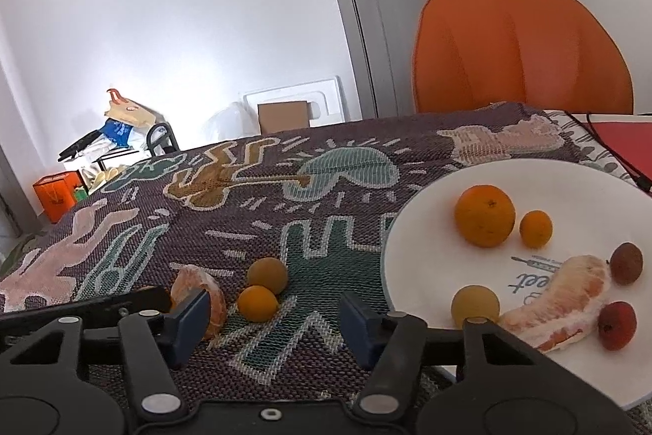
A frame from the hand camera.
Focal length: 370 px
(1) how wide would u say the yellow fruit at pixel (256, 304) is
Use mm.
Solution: ~25 millimeters
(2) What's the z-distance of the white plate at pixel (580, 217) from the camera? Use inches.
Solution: ~7.7 inches
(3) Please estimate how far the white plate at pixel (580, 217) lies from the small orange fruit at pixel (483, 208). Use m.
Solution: ~0.085 meters
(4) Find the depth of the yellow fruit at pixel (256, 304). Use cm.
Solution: ~22.8 centimeters
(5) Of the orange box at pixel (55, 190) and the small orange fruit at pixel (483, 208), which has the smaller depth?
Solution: The small orange fruit
